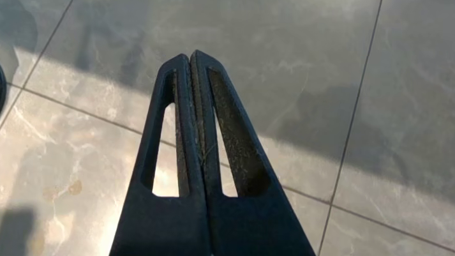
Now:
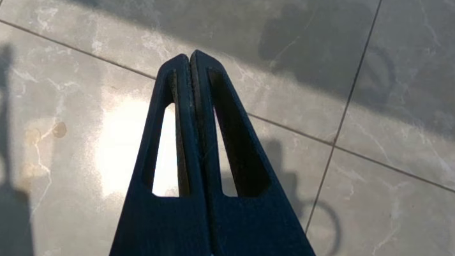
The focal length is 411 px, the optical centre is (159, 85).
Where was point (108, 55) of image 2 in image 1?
[122, 121]
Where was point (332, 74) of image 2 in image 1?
[325, 138]
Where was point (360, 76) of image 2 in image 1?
[350, 140]
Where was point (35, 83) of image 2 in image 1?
[55, 145]
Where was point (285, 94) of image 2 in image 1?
[283, 155]
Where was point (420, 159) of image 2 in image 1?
[414, 218]
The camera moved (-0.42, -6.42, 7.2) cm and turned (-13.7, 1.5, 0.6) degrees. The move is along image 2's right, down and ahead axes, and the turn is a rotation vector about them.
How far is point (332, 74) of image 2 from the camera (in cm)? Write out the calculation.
Match in image 1: (325, 138)
Lens distortion: small
Corrected for the turn = (325, 138) rotated by (13.7, -1.5, -0.6) degrees = (312, 38)
Disparity in y = 38 - 74 = -36 px
Pixels from centre = 38 - 85 = -47 px
Depth = (focal length * move down - pixels from centre * move ahead) / disparity = (411 * (-6.42) - (-47) * 7.2) / (-36) = (-2638.62 - (-338.4)) / (-36) = -2300.22 / (-36) = 63.9 cm
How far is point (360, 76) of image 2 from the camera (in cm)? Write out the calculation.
Match in image 1: (350, 140)
Lens distortion: small
Corrected for the turn = (350, 140) rotated by (13.7, -1.5, -0.6) degrees = (337, 39)
Disparity in y = 39 - 76 = -37 px
Pixels from centre = 39 - 85 = -46 px
Depth = (focal length * move down - pixels from centre * move ahead) / disparity = (411 * (-6.42) - (-46) * 7.2) / (-37) = (-2638.62 - (-331.2)) / (-37) = -2307.42 / (-37) = 62.4 cm
